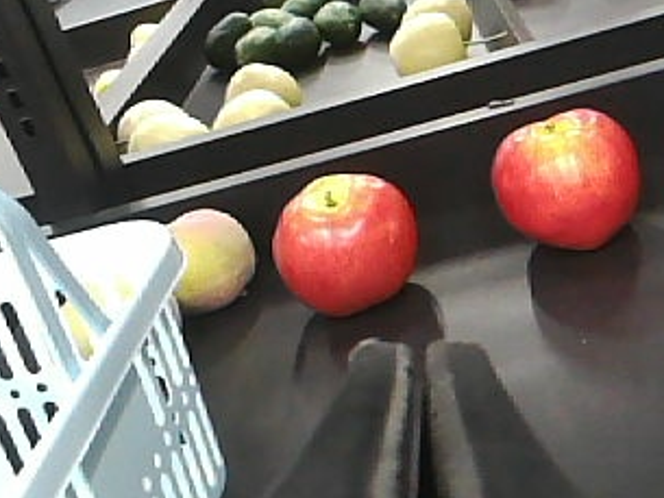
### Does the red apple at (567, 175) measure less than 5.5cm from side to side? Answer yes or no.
no

